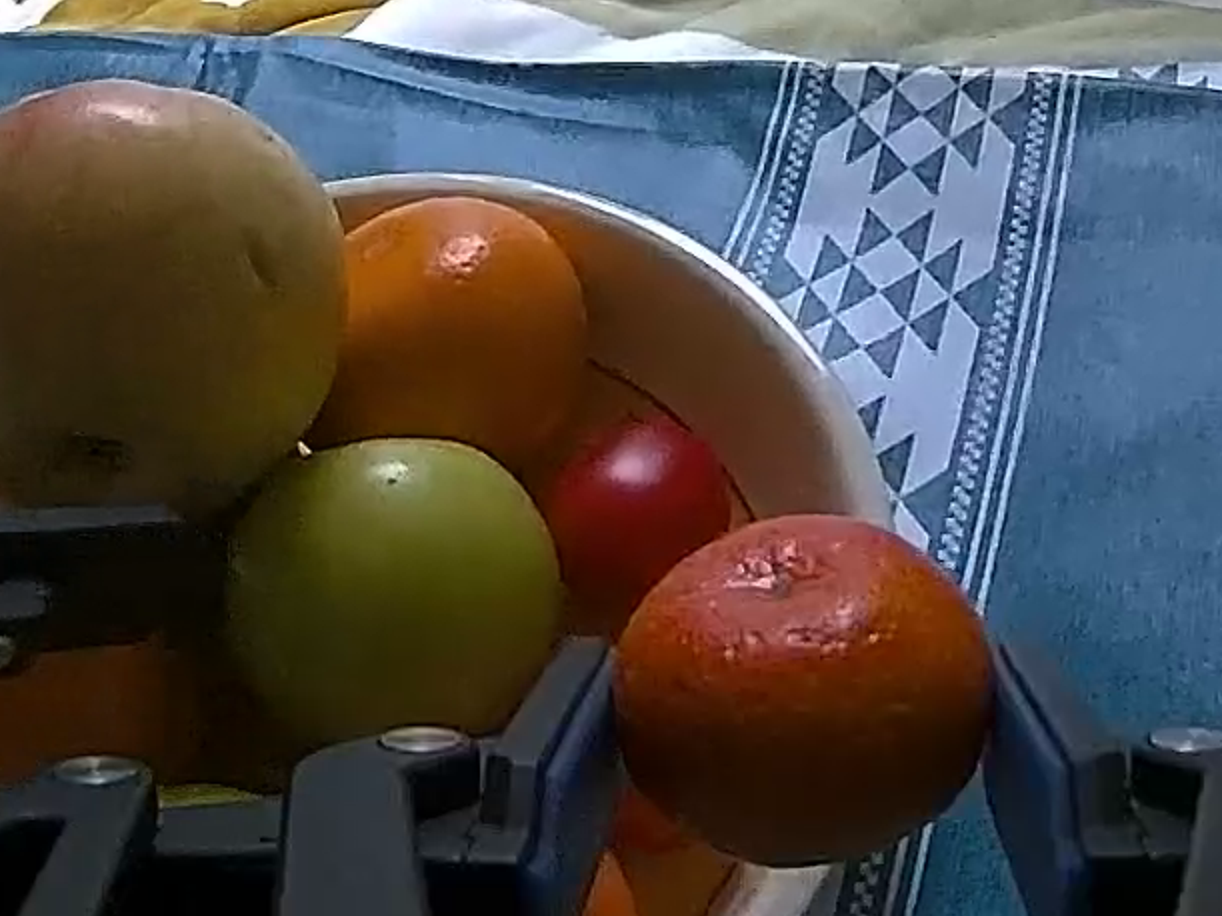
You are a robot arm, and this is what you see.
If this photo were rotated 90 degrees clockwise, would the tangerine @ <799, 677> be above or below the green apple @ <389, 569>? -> below
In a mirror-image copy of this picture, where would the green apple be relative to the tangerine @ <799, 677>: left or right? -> right
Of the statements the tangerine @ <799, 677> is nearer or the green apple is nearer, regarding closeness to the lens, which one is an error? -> the green apple is nearer
